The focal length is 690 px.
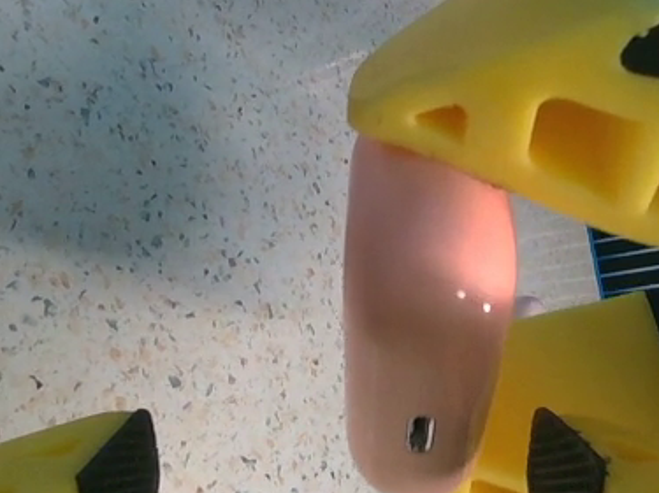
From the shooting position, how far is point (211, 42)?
208mm

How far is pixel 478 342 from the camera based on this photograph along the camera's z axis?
0.086m

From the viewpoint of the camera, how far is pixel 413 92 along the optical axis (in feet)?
0.256

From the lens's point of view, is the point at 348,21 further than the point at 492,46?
Yes

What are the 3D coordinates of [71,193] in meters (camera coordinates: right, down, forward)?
(-0.058, -0.012, 0.154)

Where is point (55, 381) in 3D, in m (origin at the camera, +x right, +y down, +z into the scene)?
(-0.057, 0.028, 0.143)

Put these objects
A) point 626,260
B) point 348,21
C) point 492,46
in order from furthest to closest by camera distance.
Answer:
1. point 626,260
2. point 348,21
3. point 492,46

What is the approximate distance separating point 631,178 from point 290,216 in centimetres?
16.3

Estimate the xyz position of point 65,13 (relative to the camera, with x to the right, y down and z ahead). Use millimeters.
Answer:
(-64, -56, 162)

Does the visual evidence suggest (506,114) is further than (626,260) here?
No

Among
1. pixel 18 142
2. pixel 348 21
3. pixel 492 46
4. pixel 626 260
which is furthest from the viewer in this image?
pixel 626 260

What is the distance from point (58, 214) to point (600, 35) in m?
0.123

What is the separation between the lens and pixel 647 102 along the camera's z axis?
0.214 ft

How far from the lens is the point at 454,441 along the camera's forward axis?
93 millimetres

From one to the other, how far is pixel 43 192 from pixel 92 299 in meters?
0.026

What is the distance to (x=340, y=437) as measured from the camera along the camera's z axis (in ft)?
0.755

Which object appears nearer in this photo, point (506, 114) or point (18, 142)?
point (506, 114)

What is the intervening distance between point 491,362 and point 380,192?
26 mm

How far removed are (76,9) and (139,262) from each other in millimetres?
64

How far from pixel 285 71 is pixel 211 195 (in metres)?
0.070

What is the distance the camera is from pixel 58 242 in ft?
0.491

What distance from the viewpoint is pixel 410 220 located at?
0.082 metres

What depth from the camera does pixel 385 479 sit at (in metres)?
0.099
